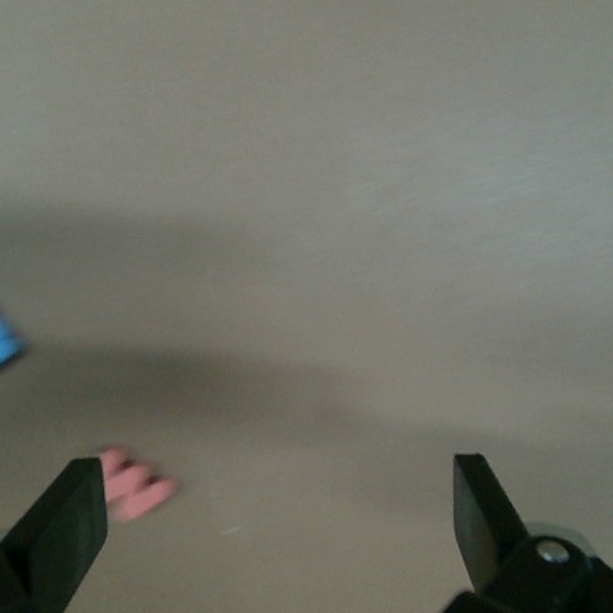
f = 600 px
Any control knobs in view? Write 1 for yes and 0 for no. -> 0
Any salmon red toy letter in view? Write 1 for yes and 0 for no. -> 1
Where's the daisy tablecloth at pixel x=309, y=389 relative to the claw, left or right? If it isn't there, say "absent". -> absent
